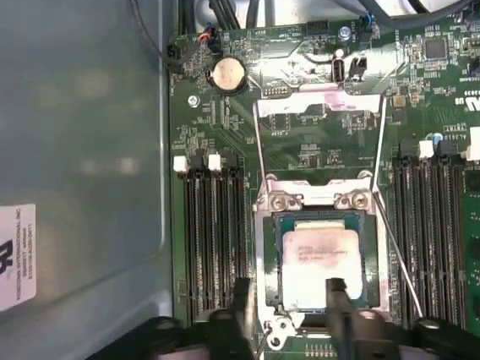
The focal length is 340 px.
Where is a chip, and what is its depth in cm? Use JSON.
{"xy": [477, 245], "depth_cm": 16.8}
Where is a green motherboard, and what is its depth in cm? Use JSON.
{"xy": [299, 87], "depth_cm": 19.9}
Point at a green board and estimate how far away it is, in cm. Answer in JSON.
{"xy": [316, 144], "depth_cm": 20.0}
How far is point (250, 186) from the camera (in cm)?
20.2
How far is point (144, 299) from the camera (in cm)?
17.6
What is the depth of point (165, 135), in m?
0.208
